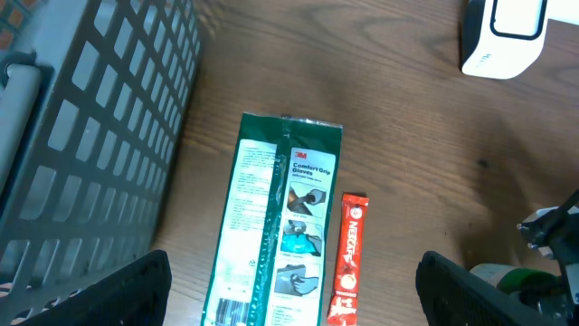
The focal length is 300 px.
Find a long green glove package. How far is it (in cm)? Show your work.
Position in the image: (266, 283)
Edges: (223, 218), (327, 230)
Size in the image = sqrt((327 - 223)**2 + (230 - 218)**2) = 105 px
Actual size ~ 13.0 cm
Depth = focal length * actual size / size in the image = 300 * 13.0 / 105 = 37.1 cm
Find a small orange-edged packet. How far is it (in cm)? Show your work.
Position in the image: (348, 311)
Edges: (337, 259), (360, 261)
Size in the image = sqrt((360 - 337)**2 + (261 - 259)**2) = 23 px
Actual size ~ 2.9 cm
Depth = focal length * actual size / size in the image = 300 * 2.9 / 23 = 37.8 cm
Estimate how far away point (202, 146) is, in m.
0.394
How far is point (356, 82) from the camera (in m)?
0.431
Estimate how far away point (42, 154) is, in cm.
13.9
